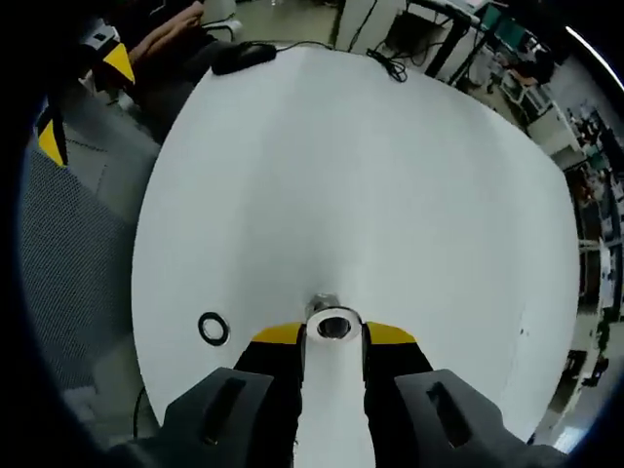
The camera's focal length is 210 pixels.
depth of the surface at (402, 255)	207mm
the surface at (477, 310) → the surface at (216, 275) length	315mm
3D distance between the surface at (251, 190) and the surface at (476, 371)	387mm
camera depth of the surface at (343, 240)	203mm
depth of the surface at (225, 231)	189mm
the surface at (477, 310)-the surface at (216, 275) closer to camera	the surface at (216, 275)
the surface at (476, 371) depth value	190mm
